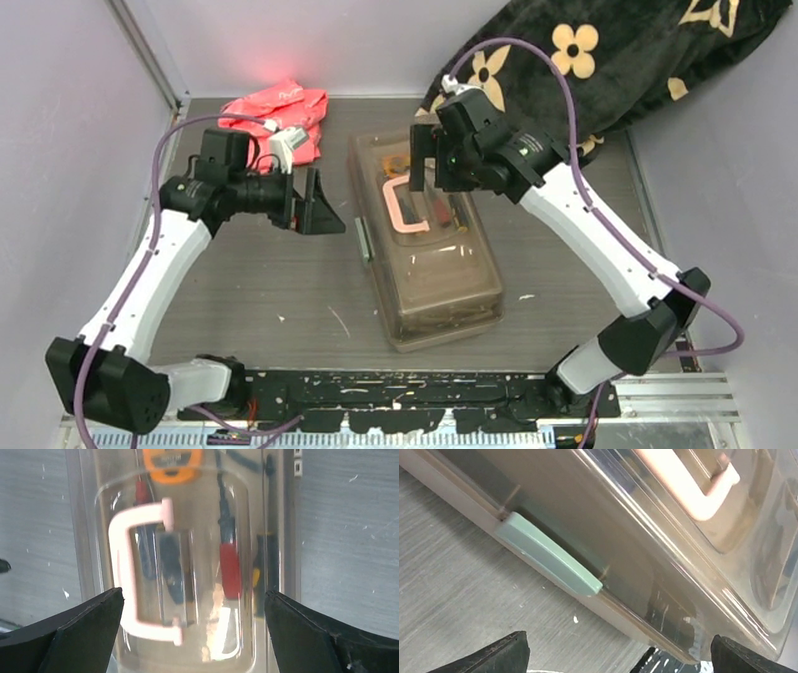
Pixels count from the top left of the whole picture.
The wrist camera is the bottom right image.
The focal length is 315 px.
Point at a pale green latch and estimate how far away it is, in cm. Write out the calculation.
Position in the image: (550, 554)
Edges: (503, 520), (597, 592)
Size in the image = √((597 − 503)² + (592 − 520)²) = 118 px
Real size ≈ 8.8 cm
Depth = focal length × real size / size in the image = 315 × 8.8 / 118 = 23.5 cm
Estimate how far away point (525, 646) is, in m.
0.147
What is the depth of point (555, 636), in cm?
37.9
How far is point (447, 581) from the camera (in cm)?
30.9
